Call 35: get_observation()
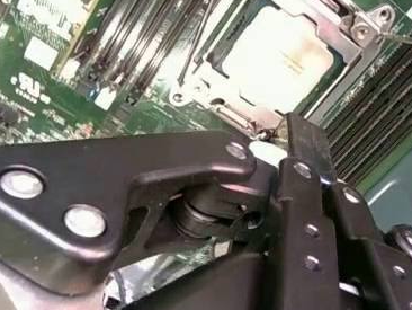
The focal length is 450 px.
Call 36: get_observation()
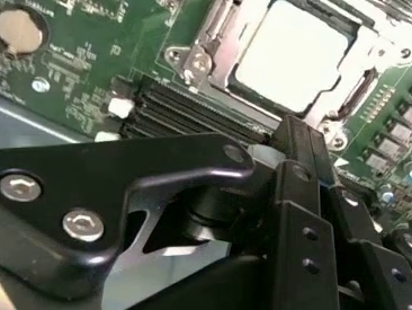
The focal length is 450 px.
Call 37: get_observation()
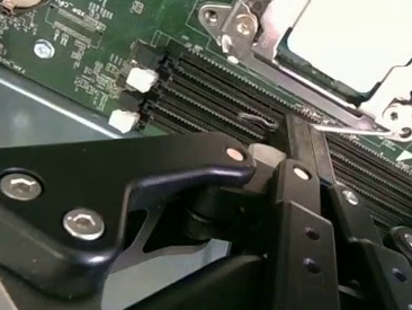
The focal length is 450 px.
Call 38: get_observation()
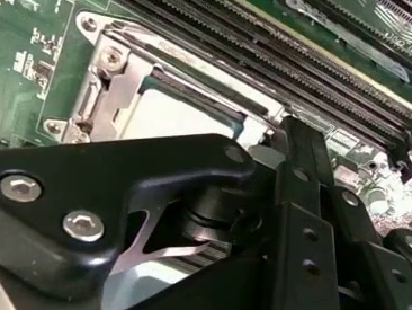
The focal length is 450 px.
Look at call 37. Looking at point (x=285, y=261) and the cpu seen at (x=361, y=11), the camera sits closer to point (x=285, y=261).
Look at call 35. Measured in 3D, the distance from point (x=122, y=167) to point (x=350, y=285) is 53 mm.
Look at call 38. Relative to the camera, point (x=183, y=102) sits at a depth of 174 mm.
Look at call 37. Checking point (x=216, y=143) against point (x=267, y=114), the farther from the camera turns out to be point (x=267, y=114).
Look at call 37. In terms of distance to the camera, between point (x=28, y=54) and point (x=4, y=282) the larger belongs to point (x=28, y=54).
